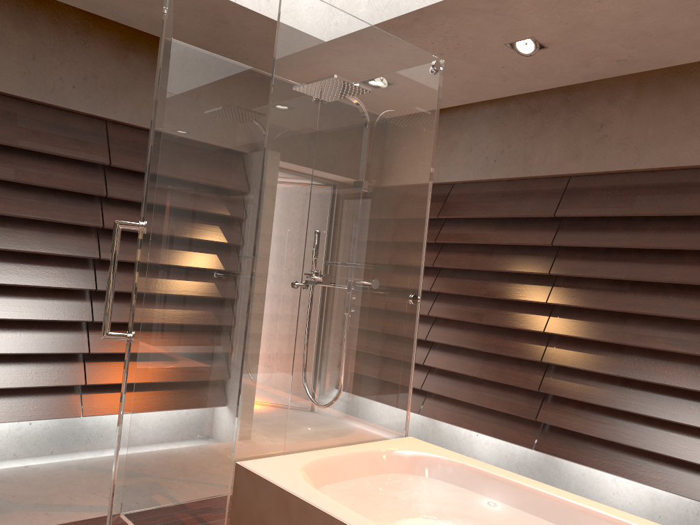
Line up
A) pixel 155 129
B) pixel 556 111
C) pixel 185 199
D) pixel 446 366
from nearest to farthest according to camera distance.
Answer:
pixel 155 129, pixel 185 199, pixel 556 111, pixel 446 366

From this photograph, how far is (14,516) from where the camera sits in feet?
8.63

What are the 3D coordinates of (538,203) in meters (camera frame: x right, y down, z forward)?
(1.27, -0.40, 4.09)

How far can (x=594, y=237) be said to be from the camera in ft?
12.3

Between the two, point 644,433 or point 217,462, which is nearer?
point 217,462

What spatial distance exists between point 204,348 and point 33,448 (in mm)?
1469

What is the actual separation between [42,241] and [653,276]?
3.48m

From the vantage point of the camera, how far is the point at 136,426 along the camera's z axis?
9.14 ft

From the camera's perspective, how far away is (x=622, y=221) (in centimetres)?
369

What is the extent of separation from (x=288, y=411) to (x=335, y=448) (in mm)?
274

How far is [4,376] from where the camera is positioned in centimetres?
335

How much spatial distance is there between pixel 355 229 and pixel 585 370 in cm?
205

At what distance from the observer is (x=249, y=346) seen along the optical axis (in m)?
2.13

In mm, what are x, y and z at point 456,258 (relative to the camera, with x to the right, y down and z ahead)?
(796, -28, 4540)

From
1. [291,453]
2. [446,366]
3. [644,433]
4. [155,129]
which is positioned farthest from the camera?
[446,366]

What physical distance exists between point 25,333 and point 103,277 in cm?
53

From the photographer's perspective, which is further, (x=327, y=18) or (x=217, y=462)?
(x=217, y=462)

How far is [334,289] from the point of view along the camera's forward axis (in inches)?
93.8

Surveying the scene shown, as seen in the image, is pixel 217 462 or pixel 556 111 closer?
pixel 217 462

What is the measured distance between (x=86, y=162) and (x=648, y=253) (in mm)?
3389

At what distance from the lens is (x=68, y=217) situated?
3.51 meters

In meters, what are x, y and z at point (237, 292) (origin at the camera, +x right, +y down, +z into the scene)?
(-0.58, 0.15, 3.11)

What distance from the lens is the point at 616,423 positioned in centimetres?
357
